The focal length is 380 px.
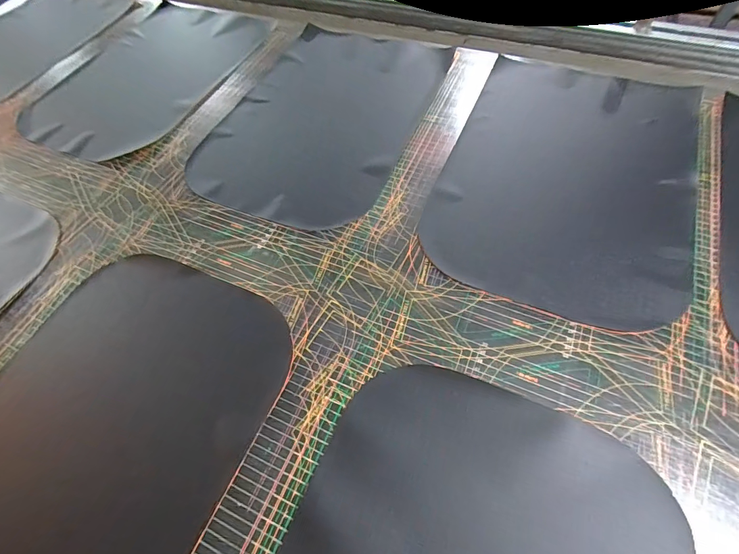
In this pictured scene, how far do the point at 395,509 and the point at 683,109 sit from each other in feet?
2.260

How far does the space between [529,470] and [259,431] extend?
0.869 ft

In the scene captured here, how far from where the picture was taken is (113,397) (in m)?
0.433

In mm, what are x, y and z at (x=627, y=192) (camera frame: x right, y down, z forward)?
(349, -115, 514)

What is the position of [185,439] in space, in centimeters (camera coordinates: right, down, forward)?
(-19.9, 17.6, 41.0)

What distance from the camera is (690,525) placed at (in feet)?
1.072

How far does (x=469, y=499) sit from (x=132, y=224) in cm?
55.0

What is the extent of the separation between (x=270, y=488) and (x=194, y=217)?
36.9 cm

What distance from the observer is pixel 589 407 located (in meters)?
0.380

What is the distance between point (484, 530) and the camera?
336 millimetres

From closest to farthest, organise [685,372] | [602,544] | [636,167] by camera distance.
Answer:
[602,544] → [685,372] → [636,167]

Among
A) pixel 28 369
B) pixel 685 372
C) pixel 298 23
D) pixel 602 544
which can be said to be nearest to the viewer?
pixel 602 544

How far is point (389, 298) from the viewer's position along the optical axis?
45.9 cm

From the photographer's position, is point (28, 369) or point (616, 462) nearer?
point (616, 462)

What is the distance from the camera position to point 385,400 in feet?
1.300

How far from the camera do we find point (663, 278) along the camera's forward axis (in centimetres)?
44.6

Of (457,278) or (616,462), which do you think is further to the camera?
(457,278)

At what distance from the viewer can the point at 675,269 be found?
449 millimetres

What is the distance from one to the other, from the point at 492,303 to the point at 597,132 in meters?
0.342

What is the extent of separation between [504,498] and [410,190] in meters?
0.385

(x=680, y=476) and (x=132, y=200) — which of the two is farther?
(x=132, y=200)

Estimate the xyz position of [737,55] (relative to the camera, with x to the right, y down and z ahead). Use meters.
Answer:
(0.599, -0.361, 0.616)

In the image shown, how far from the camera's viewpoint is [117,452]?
412 millimetres
